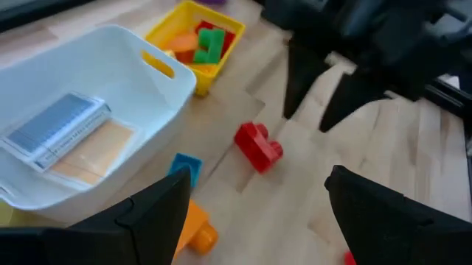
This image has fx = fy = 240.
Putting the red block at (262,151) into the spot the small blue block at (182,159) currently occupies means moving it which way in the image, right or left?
left

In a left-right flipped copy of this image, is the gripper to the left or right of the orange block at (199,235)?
left

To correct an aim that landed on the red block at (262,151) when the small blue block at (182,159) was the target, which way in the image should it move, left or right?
left

